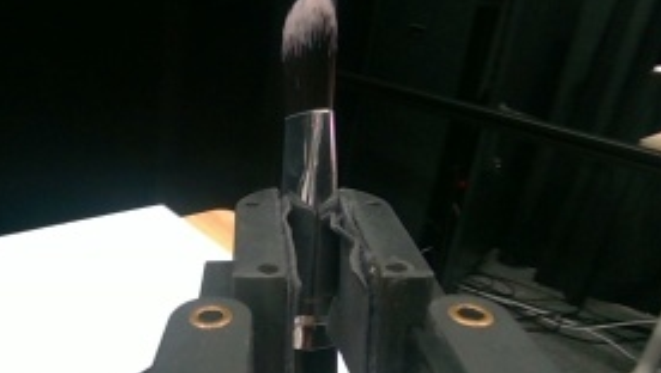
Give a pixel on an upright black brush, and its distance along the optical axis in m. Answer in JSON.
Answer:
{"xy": [307, 139], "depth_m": 0.113}

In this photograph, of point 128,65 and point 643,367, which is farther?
point 643,367

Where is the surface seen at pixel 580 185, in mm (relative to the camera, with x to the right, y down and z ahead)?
(853, -2, 1919)

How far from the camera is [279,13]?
56.24 inches

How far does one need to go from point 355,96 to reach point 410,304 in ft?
4.856

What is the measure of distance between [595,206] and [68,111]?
1.707 meters

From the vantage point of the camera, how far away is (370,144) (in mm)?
1624

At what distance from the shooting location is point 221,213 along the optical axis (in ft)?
2.205

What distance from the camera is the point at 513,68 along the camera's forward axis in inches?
64.74

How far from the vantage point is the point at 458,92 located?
151.9 cm

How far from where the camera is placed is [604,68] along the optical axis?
1.813 metres

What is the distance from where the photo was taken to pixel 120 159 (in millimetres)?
1284

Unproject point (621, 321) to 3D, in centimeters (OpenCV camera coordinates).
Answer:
(99.4, 47.0, 192.2)

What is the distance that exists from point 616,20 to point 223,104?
4.161 ft

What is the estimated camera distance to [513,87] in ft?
5.575

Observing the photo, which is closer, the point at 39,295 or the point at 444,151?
the point at 39,295

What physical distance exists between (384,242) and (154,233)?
0.510 metres

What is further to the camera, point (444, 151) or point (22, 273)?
point (444, 151)
